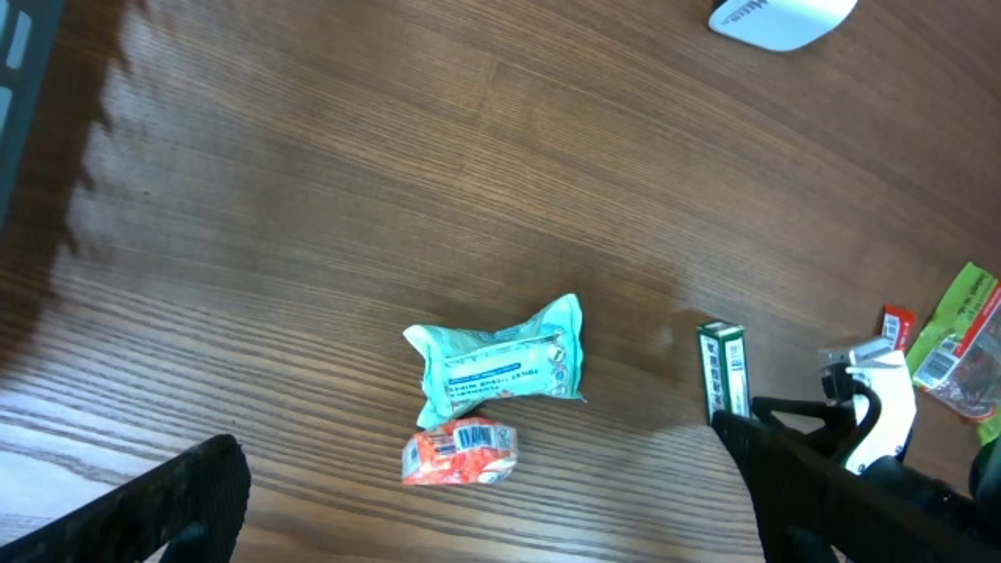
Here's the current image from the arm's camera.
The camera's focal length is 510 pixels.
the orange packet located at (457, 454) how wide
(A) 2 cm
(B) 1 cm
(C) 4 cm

(C) 4 cm

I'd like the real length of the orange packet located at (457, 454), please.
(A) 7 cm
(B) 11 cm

(A) 7 cm

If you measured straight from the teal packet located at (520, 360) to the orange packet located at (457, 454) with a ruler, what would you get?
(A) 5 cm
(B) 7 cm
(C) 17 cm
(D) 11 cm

(B) 7 cm

